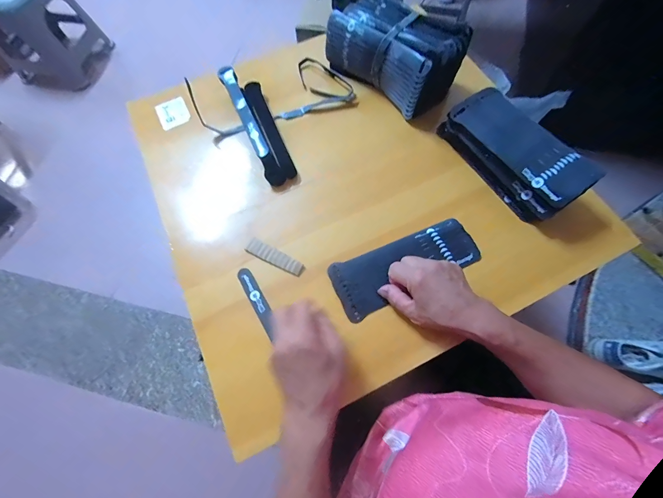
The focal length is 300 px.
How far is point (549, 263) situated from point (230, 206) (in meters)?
0.444

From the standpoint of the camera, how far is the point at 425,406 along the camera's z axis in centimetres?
34.7

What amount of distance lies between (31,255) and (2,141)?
553mm

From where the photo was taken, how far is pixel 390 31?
1.524ft

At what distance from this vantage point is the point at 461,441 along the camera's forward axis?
25.5 centimetres

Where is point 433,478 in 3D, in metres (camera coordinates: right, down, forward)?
(0.078, 0.174, 0.231)

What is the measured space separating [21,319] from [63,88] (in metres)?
1.025

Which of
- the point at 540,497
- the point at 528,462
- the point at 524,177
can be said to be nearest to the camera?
the point at 540,497

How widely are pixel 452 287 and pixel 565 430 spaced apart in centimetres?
15.4

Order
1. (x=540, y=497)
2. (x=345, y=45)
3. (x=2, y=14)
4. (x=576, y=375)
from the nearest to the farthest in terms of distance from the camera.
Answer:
(x=540, y=497), (x=576, y=375), (x=345, y=45), (x=2, y=14)

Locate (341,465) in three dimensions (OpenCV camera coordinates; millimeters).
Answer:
(15, 326, 459)

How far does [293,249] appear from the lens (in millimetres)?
430

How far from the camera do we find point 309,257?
0.428 m

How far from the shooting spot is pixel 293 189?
1.527 ft

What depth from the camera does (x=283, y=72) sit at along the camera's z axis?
0.560m

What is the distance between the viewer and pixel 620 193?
0.980 m

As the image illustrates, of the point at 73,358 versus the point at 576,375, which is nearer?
the point at 576,375

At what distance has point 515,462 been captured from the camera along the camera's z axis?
0.753 feet

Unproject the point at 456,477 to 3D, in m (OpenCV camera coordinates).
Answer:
(0.094, 0.173, 0.230)

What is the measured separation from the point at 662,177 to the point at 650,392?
37.36 inches

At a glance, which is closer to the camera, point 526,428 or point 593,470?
point 593,470

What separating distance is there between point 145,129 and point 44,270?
3.008ft

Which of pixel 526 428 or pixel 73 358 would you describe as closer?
pixel 526 428
